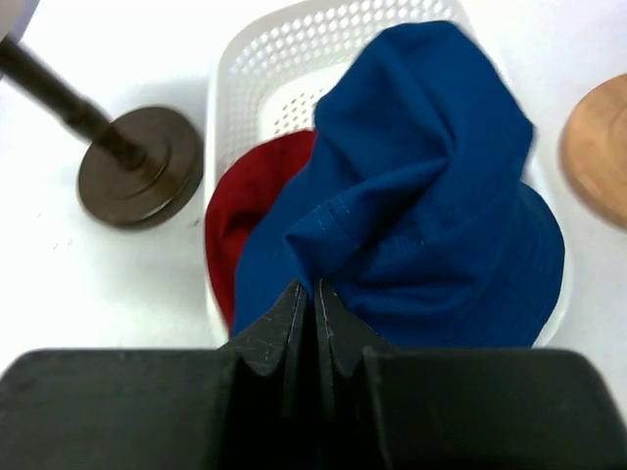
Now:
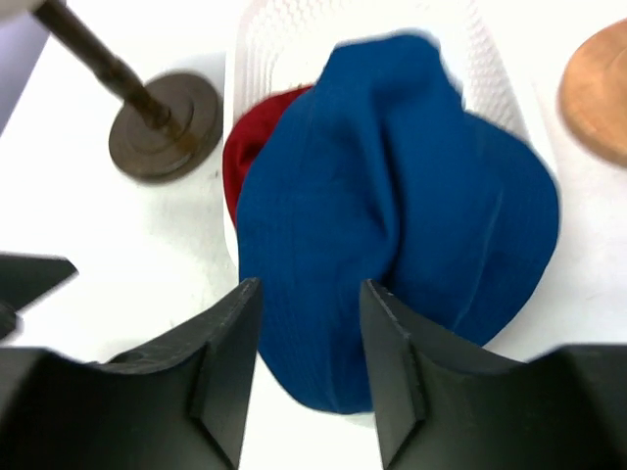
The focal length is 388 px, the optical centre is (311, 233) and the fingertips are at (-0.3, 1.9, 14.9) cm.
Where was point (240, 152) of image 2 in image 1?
[224, 223]
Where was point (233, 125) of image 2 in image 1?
[215, 181]
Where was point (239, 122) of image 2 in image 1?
[222, 181]
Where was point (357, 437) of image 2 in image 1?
out of view
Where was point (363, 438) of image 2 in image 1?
out of view
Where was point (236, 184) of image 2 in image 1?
[223, 268]
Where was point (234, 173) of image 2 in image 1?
[218, 253]
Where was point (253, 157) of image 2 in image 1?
[244, 232]
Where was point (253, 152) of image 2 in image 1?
[241, 222]
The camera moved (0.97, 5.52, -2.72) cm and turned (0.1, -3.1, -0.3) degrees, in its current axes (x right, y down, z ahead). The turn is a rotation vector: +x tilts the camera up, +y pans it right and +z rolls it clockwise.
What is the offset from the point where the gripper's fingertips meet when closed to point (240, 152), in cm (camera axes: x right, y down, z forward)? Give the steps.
Same point in image 1: (224, 223)
Lens distortion: small
Without the rotation = (224, 223) rotated by (-0.1, 3.1, 0.3) degrees = (246, 223)
Disparity in y = 223 - 152 = 71 px
Pixels from centre = 223 - 233 = -10 px
Depth = (focal length × move down - pixels from centre × move ahead) / disparity = (388 × 5.52 - (-10) × (-2.72)) / 71 = (2141.76 - 27.2) / 71 = 2114.56 / 71 = 29.8 cm
Right of the camera = (x - centre x) × depth / focal length = (240 - 311) × 29.8 / 388 = -5.5 cm
Down from the camera = (y - centre y) × depth / focal length = (152 - 233) × 29.8 / 388 = -6.2 cm
Offset = (right, down, depth) - fingertips = (-5.5, -6.2, 29.8) - (-0.3, 1.9, 14.9) = (-5.2, -8.1, 14.9) cm
Would closing now pinch that exact spot? no
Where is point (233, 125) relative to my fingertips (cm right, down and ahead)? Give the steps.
Same point in image 1: (215, 181)
Lens distortion: small
Without the rotation = (215, 181) rotated by (-0.1, 3.1, 0.3) degrees = (237, 182)
Disparity in y = 182 - 125 = 57 px
Pixels from centre = 182 - 233 = -51 px
Depth = (focal length × move down - pixels from centre × move ahead) / disparity = (388 × 5.52 - (-51) × (-2.72)) / 57 = (2141.76 - 138.72) / 57 = 2003.04 / 57 = 35.1 cm
Right of the camera = (x - centre x) × depth / focal length = (233 - 311) × 35.1 / 388 = -7.1 cm
Down from the camera = (y - centre y) × depth / focal length = (125 - 233) × 35.1 / 388 = -9.8 cm
Offset = (right, down, depth) - fingertips = (-7.1, -9.8, 35.1) - (-0.3, 1.9, 14.9) = (-6.8, -11.7, 20.2) cm
Would closing now pinch that exact spot? no
